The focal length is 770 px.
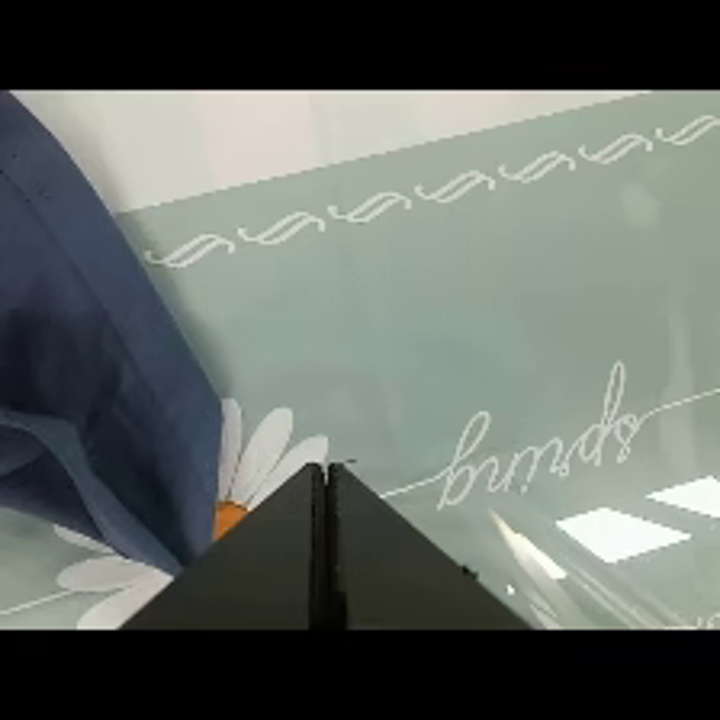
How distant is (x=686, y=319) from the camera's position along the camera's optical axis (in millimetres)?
340

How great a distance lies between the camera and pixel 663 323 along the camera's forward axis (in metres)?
0.34

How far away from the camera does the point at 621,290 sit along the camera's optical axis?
33.0 cm

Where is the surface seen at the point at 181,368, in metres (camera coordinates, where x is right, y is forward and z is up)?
(-0.058, 0.289, 0.002)

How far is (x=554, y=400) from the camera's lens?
0.33m

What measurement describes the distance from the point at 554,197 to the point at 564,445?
10.6 centimetres

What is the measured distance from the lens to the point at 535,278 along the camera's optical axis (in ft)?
1.05

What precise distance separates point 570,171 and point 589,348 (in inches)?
2.94

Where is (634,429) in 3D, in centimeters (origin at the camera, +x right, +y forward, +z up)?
(13.3, 34.3, -2.5)

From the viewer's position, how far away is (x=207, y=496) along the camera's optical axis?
29.9cm

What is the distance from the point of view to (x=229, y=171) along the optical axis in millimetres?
283

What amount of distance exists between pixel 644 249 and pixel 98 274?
0.733ft

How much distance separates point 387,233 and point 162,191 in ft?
0.28

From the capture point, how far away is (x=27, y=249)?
0.27 m

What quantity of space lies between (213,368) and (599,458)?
0.17 metres

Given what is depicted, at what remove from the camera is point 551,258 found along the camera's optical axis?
31.9 centimetres

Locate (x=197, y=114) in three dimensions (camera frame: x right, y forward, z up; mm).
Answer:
(-49, 277, 93)

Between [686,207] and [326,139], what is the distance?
159 millimetres
